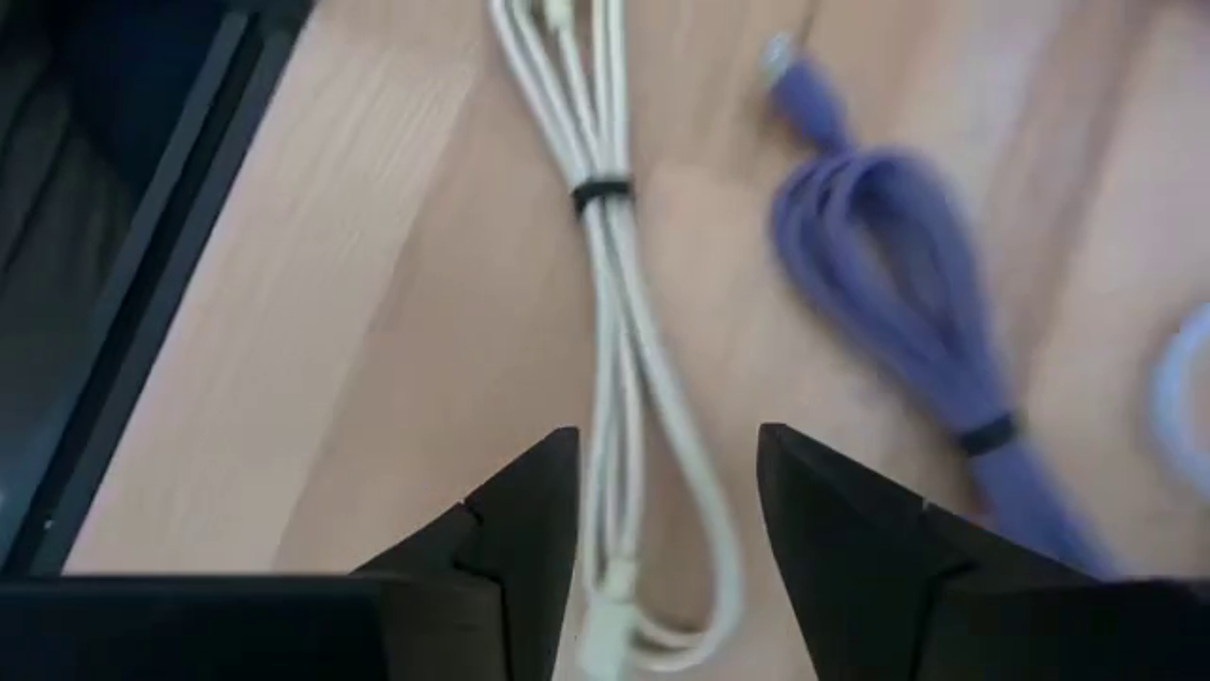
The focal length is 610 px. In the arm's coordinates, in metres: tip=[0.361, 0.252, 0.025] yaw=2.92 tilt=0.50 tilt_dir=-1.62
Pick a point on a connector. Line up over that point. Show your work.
Connector: pixel (611, 623)
Going straight down, the gripper lands at: (666, 442)
Gap right in the image ≈ -0.011 m
Gap up in the image ≈ -0.035 m
Image right, in the arm's axes = (cos(yaw), sin(yaw)) = (cos(2.92), sin(2.92)) = (-0.976, 0.220)
Image up, in the arm's axes = (-sin(yaw), cos(yaw)) = (-0.220, -0.976)
Move = gap right · image right + gap up · image up = -0.011 · (-0.976, 0.220) + (-0.035) · (-0.220, -0.976) = (0.018, 0.032) m
New position = tip + move = (0.361, 0.252) + (0.018, 0.032) = (0.379, 0.284) m
Distance to move = √(0.018² + 0.032²) = 0.037 m
Lined up already (within 0.02 m)? 0.037 ≥ 0.02, so no
